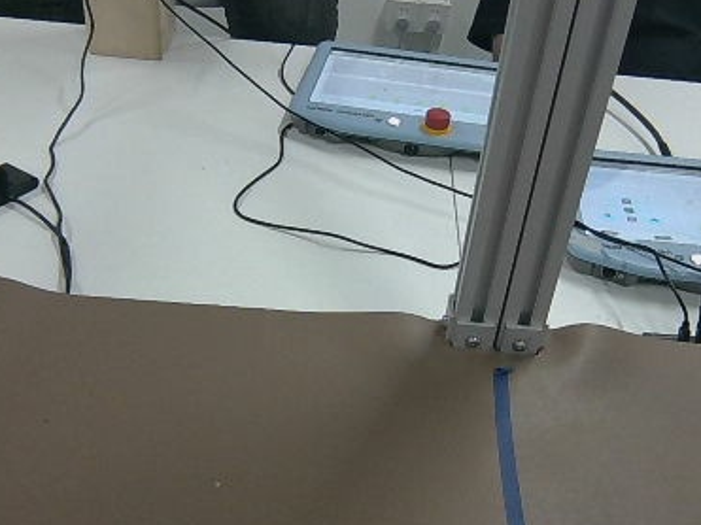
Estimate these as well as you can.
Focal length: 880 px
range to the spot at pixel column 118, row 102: 106 cm.
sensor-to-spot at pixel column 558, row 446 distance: 54 cm.
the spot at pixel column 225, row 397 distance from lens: 55 cm.
